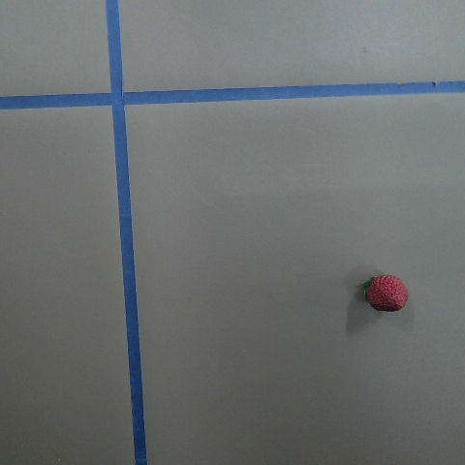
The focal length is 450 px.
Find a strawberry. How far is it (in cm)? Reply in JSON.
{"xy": [386, 290], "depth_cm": 35.9}
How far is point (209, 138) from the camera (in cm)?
36.5
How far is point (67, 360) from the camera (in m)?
0.367
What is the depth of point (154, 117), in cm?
36.1
